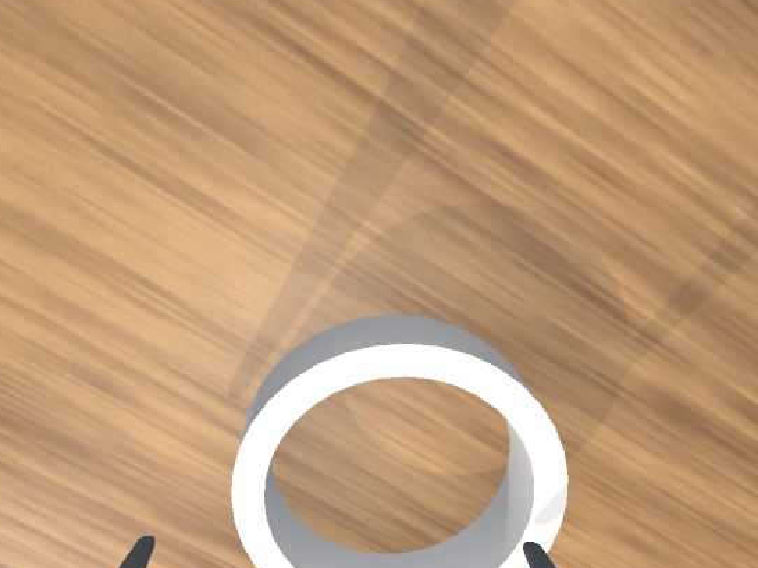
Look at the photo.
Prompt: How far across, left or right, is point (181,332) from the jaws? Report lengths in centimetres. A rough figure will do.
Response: Left: 5 cm.

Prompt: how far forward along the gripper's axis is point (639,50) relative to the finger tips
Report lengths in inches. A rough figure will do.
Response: 1 in.

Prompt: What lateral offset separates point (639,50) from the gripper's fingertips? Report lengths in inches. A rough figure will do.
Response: Right: 3 in.

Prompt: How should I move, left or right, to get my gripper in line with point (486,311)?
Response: Right.

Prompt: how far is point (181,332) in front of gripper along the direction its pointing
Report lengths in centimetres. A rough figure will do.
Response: 3 cm.

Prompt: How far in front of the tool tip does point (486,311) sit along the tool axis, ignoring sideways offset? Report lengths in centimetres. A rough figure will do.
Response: 3 cm.

